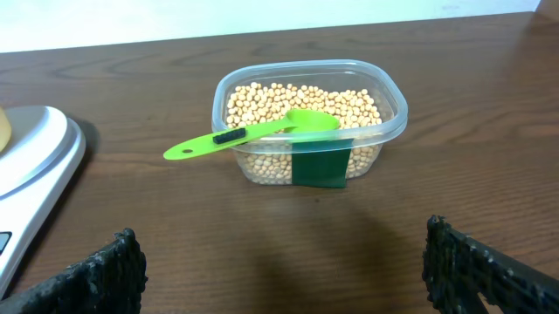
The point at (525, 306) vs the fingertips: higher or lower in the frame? The point at (525, 306) is lower in the frame.
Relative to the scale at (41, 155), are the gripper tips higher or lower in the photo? In the photo, the gripper tips appear lower than the scale at (41, 155).
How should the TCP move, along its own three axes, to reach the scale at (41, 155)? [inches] It's 8.6 inches to the left, 1.4 inches down and 6.4 inches forward.
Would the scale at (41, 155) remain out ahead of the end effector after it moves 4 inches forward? Yes
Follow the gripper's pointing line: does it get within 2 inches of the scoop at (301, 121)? Yes
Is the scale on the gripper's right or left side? From what I can see, left.
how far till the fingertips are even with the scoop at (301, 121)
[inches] 6.0 inches ahead.
